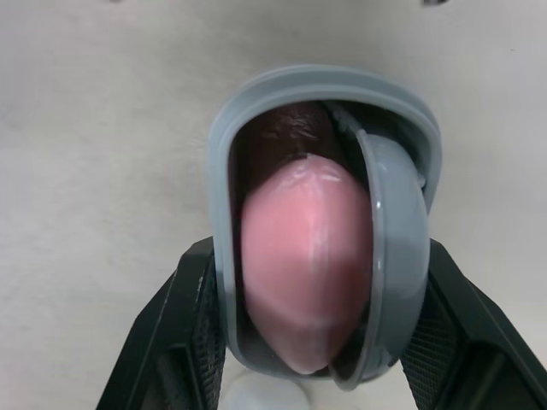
> Point to a pink soap bar.
column 304, row 248
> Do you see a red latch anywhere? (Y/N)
N
> Estimate how far from the lens pixel column 305, row 139 is. Answer in centimetres.
From the viewpoint of this photo, pixel column 305, row 139 is 6.8 centimeters away.
> I want to know how far pixel column 229, row 284 is from the camera. Answer in centimetres.
Looking through the camera, pixel column 229, row 284 is about 6.8 centimeters away.
